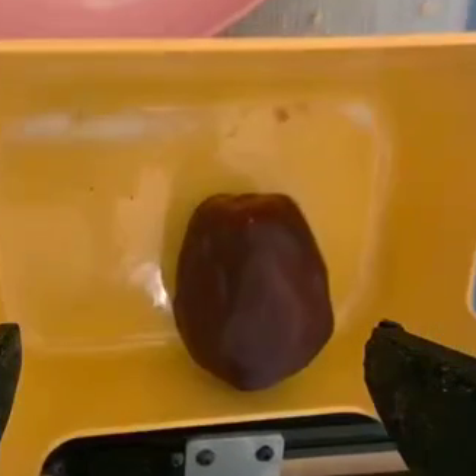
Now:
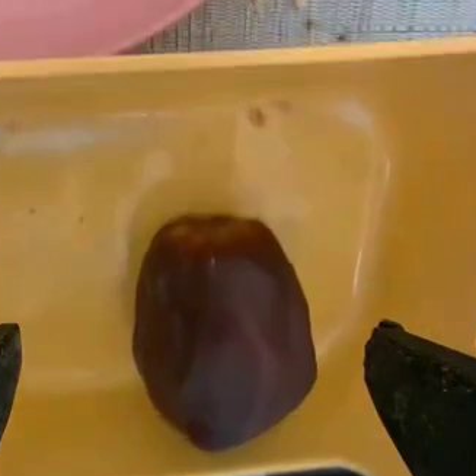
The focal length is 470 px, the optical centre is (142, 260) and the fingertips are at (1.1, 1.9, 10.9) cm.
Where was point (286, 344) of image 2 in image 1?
[311, 292]
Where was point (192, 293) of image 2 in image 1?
[232, 252]
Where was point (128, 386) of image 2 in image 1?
[168, 346]
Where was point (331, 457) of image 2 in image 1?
[348, 404]
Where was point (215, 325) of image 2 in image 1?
[252, 279]
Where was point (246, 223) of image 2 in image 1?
[276, 196]
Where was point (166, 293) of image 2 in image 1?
[210, 251]
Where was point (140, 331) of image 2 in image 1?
[181, 293]
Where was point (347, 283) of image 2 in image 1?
[357, 256]
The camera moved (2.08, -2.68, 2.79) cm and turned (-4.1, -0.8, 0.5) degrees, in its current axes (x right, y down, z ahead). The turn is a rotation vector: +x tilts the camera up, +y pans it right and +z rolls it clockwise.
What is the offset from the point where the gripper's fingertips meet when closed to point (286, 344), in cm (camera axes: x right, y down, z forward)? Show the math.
In image 1: (311, 292)
Lens distortion: small
Corrected for the turn = (311, 292) rotated by (4.1, 0.8, -0.5) degrees = (318, 257)
Shift in y = 257 − 344 = -87 px
Pixels from centre = 257 − 260 = -3 px
Depth = (focal length × move down − pixels from centre × move ahead) ÷ shift = (470 × (-2.68) − (-3) × 2.79) ÷ (-87) = (-1259.6 − (-8.37)) ÷ (-87) = -1251.23 ÷ (-87) = 14.4 cm
Right of the camera = (x − centre x) × depth ÷ focal length = (286 − 142) × 14.4 ÷ 470 = 4.4 cm
Down from the camera = (y − centre y) × depth ÷ focal length = (344 − 260) × 14.4 ÷ 470 = 2.6 cm
From the fingertips = (right, down, depth) − fingertips = (4.4, 2.6, 14.4) − (1.1, 1.9, 10.9) = (3.3, 0.7, 3.5) cm
Between the fingers? no
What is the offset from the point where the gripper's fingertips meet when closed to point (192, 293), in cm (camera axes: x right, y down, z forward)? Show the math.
In image 1: (232, 252)
Lens distortion: small
Corrected for the turn = (232, 252) rotated by (4.1, 0.8, -0.5) degrees = (239, 217)
Shift in y = 217 − 293 = -76 px
Pixels from centre = 217 − 260 = -43 px
Depth = (focal length × move down − pixels from centre × move ahead) ÷ shift = (470 × (-2.68) − (-43) × 2.79) ÷ (-76) = (-1259.6 − (-119.97)) ÷ (-76) = -1139.63 ÷ (-76) = 15.0 cm
Right of the camera = (x − centre x) × depth ÷ focal length = (192 − 142) × 15.0 ÷ 470 = 1.6 cm
Down from the camera = (y − centre y) × depth ÷ focal length = (293 − 260) × 15.0 ÷ 470 = 1.1 cm
From the fingertips = (right, down, depth) − fingertips = (1.6, 1.1, 15.0) − (1.1, 1.9, 10.9) = (0.5, -0.8, 4.1) cm
Between the fingers? no
